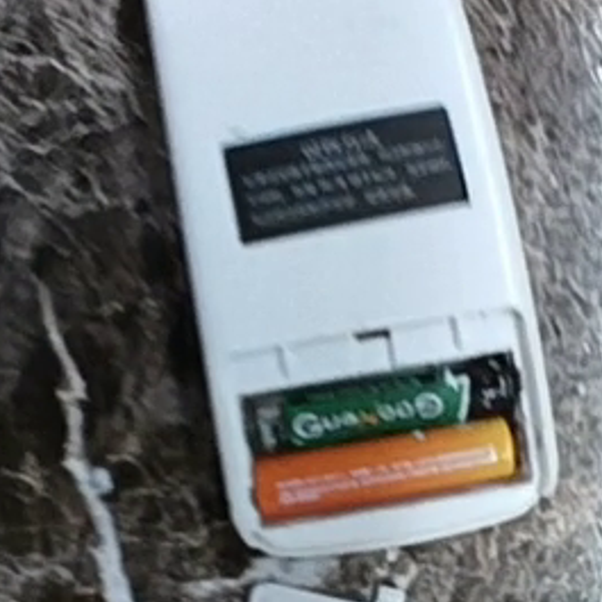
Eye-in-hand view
Give the true size of the small dark label along its longest axis. (in cm)
Answer:
3.6 cm
